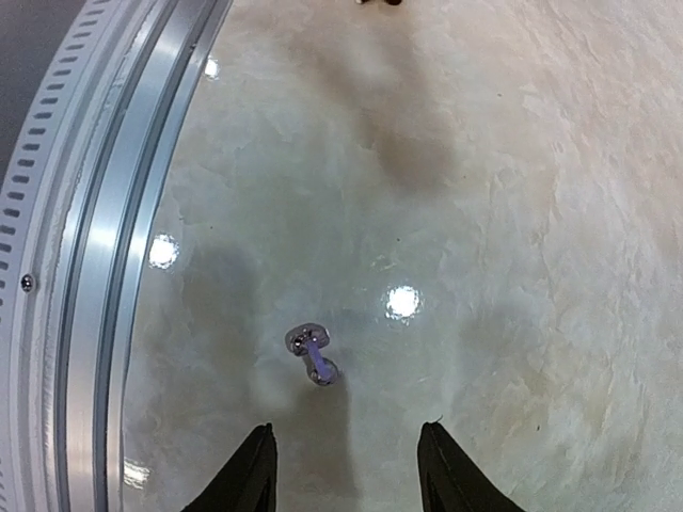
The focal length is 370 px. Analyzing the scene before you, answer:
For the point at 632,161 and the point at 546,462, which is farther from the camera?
the point at 632,161

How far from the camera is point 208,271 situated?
0.550ft

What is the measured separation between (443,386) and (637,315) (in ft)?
0.480

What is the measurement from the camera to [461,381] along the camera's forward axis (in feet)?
0.556

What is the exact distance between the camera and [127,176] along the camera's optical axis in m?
0.170

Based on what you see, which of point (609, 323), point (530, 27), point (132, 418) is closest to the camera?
point (132, 418)

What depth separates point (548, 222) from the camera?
184mm

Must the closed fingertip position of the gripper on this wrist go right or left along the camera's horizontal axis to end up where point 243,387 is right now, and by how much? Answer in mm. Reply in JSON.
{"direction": "left", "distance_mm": 49}

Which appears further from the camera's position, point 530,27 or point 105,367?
point 530,27

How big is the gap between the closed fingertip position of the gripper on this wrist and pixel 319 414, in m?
0.075

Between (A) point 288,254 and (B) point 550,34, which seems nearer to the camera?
(A) point 288,254

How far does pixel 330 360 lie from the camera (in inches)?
6.55

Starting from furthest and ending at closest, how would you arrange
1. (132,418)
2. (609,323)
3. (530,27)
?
(530,27) → (609,323) → (132,418)

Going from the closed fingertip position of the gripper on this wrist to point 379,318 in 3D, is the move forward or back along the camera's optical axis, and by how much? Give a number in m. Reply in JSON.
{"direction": "forward", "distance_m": 0.078}

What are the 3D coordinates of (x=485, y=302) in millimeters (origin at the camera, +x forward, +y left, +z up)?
(176, -73, -25)

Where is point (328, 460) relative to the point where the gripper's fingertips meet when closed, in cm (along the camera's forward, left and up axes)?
(6.7, 0.9, -4.9)

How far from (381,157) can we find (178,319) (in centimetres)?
13.0

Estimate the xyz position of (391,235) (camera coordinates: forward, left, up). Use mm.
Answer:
(176, -23, 9)

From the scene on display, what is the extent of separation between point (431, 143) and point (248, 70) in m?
0.110

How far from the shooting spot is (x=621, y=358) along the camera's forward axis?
17.8cm

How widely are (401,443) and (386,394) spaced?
0.028 m

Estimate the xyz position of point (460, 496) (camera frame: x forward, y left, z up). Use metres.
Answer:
(0.057, -0.023, -0.047)

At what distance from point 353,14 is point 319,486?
27.0 cm

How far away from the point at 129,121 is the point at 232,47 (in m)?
0.074

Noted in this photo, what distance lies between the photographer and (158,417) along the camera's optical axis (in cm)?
15.6

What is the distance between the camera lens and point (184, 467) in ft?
0.503

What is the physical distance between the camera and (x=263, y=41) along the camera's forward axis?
0.186 m
